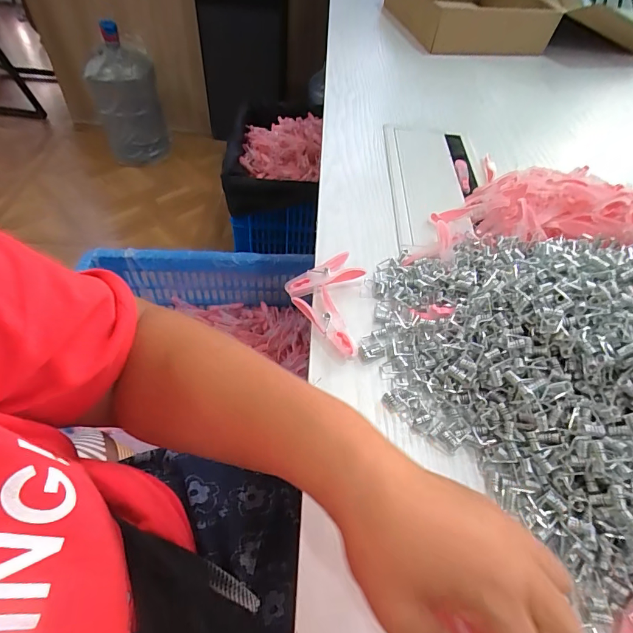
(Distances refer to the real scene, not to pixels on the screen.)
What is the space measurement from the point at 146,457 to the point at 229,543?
158 mm

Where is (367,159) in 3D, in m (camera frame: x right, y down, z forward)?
(0.070, -0.212, 0.559)

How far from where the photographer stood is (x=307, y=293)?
1.347 ft

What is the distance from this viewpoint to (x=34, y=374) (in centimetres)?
21.0

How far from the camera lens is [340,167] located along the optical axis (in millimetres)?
546

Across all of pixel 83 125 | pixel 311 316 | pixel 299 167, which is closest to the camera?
pixel 311 316

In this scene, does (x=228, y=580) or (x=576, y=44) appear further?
(x=576, y=44)

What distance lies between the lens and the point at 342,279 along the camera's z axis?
42.0cm

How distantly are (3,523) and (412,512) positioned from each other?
0.181 metres

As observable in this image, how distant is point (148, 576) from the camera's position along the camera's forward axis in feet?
0.956

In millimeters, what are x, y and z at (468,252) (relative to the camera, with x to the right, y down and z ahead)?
(160, -68, 436)

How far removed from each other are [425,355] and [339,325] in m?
0.081

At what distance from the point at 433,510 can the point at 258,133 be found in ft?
4.146

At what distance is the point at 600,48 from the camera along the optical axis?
0.817 m

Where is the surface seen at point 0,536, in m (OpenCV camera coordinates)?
(-0.135, 0.094, 0.177)

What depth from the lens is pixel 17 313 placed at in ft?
0.666

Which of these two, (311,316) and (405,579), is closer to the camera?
(405,579)

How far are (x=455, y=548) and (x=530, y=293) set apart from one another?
0.236 metres

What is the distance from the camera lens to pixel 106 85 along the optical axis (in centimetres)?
168.2

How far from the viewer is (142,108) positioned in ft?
5.392

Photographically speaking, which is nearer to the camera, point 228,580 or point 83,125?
point 228,580

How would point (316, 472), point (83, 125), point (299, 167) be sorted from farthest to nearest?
point (83, 125) > point (299, 167) > point (316, 472)

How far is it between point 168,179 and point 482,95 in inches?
53.24
